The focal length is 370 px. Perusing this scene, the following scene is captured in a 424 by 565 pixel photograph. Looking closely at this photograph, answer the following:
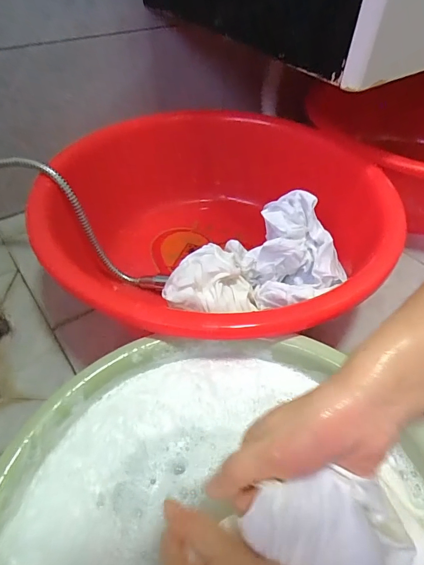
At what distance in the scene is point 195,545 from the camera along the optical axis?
0.23 metres

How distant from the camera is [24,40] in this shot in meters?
0.52

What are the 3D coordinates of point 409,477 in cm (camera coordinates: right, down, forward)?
(17.0, 16.8, 31.7)

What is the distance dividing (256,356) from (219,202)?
0.42m

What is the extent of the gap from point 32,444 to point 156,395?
0.361 feet

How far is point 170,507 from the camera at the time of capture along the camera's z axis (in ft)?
0.81

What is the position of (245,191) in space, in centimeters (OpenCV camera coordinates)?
(6.7, -17.9, 72.9)

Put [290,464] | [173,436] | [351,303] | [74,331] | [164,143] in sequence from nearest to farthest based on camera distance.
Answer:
1. [290,464]
2. [173,436]
3. [351,303]
4. [74,331]
5. [164,143]

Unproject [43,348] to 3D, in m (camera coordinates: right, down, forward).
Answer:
(-0.239, 0.094, 0.525)

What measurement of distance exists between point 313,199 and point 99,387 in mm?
343

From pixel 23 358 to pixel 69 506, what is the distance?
27.8cm

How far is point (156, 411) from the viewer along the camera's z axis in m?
0.35

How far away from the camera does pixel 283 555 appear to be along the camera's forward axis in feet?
0.73

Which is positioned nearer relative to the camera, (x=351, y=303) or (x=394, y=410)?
(x=394, y=410)

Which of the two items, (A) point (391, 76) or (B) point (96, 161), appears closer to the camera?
(A) point (391, 76)

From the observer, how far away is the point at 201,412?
35.4cm

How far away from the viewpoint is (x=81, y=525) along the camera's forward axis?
28.5 cm

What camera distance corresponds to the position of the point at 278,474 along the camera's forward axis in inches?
8.92

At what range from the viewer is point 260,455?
0.23 m

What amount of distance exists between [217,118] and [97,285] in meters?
0.43

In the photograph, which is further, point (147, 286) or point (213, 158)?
point (213, 158)

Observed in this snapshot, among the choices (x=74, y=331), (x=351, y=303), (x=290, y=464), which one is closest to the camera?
(x=290, y=464)

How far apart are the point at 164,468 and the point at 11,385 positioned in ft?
0.92
